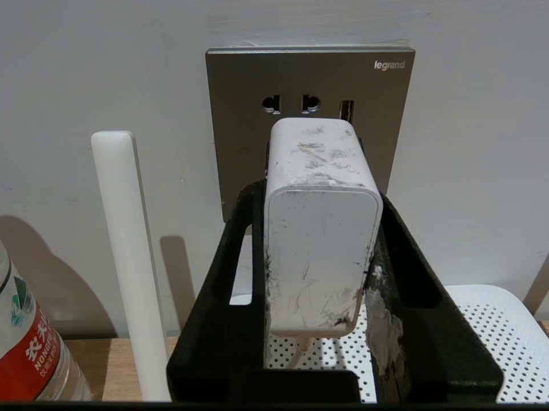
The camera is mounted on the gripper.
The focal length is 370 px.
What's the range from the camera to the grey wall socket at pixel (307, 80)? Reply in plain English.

The distance from the camera to the grey wall socket at pixel (307, 80) is 15.4 centimetres.

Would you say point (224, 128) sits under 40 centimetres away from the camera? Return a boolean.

True

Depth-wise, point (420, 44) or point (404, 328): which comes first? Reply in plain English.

Of point (420, 44) and point (404, 328), the lower depth value goes to point (404, 328).

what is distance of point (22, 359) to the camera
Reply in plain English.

In camera coordinates, point (22, 359) has a depth of 15.1 centimetres.

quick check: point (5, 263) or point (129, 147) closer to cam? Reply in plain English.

Of point (5, 263) and point (129, 147), the shallower in depth is point (129, 147).

